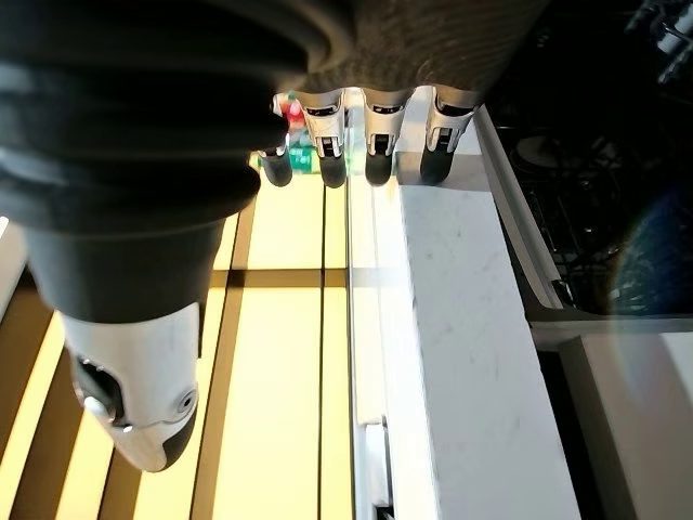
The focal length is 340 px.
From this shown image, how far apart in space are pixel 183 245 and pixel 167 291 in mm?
11

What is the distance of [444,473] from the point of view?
96 mm

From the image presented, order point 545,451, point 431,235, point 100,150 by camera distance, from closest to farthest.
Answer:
point 100,150
point 545,451
point 431,235

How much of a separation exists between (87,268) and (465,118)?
4.20 inches

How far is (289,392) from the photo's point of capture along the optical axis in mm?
758

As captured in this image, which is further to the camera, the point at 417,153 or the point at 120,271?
the point at 417,153

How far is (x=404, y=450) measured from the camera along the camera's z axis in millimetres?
128

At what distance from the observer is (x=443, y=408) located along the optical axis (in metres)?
0.103

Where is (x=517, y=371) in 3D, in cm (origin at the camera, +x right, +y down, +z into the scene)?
(5.8, 2.9, 10.7)

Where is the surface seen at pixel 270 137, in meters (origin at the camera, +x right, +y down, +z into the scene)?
(-0.011, -0.027, 0.065)

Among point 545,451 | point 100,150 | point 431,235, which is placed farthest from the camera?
point 431,235

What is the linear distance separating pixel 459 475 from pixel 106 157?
11.0 cm

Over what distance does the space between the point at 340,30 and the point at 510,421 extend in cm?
10.8

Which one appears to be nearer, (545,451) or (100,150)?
(100,150)

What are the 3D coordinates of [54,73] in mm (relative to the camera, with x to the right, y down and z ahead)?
(-35, -26, 44)

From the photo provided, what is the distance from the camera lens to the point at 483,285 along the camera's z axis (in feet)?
0.389

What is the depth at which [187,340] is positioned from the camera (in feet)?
0.261

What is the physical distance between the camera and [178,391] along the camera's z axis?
0.279ft

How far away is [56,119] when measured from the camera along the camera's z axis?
0.047 meters

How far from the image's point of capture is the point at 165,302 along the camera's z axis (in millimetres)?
70

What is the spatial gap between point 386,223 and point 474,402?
0.254 feet

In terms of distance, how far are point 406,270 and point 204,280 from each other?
73mm
